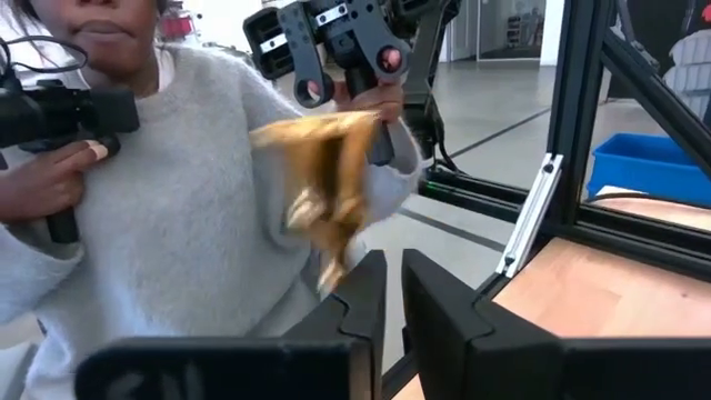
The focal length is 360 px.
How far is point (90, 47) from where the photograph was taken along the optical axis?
34.5 centimetres

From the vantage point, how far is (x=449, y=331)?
6.6 centimetres

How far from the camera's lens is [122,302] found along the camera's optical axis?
1.226 feet

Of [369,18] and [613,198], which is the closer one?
[369,18]

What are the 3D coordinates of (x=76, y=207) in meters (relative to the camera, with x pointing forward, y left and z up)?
(0.341, 0.273, -0.004)

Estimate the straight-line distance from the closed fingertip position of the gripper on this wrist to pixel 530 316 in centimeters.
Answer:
30.8

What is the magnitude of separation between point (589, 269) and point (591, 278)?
1.7 centimetres

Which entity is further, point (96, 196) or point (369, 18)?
point (96, 196)

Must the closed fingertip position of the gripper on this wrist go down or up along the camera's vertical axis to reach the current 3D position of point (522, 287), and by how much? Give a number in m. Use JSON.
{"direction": "down", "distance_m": 0.075}

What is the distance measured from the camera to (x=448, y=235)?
51.9 centimetres

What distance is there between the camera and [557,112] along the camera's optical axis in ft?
1.343

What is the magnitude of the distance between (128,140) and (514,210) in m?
0.489

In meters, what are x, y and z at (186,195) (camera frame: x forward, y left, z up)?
(0.386, 0.189, 0.009)

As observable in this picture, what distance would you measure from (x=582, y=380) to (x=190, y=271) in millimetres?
423

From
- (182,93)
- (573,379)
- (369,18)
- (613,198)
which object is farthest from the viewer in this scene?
(613,198)

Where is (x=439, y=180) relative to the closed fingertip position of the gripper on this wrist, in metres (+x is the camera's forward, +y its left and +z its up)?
(0.531, -0.131, 0.059)

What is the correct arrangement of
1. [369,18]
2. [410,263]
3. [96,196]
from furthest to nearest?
1. [96,196]
2. [369,18]
3. [410,263]

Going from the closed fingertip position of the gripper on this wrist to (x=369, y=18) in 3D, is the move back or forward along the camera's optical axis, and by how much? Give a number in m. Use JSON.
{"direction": "forward", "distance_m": 0.161}

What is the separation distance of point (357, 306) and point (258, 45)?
310 millimetres

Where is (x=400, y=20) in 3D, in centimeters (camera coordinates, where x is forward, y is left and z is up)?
(28.4, -3.2, 14.6)

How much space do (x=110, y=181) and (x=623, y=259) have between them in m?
0.570

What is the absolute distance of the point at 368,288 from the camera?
0.255 ft

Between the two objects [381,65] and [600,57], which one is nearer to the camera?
[381,65]

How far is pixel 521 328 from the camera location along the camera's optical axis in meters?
0.061

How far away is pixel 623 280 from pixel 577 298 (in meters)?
0.064

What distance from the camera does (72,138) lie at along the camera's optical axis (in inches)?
12.77

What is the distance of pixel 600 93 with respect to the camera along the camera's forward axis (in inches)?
15.41
